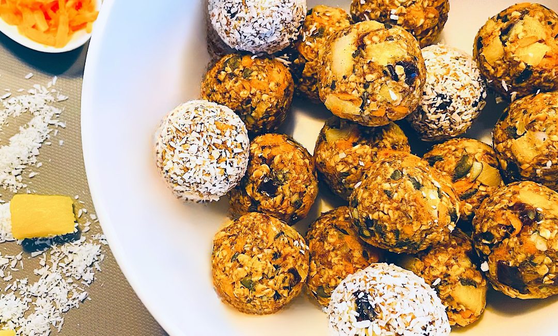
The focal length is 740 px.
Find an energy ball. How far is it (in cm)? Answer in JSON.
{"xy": [403, 204], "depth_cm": 25.6}
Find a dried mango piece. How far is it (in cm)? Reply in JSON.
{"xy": [41, 216], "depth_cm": 33.7}
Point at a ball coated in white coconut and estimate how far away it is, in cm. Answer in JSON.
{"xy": [202, 150], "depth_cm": 26.1}
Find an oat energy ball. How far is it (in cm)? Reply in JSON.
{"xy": [386, 305], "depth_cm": 24.7}
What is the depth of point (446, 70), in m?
0.283
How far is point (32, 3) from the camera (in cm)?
34.9
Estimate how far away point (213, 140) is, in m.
0.261
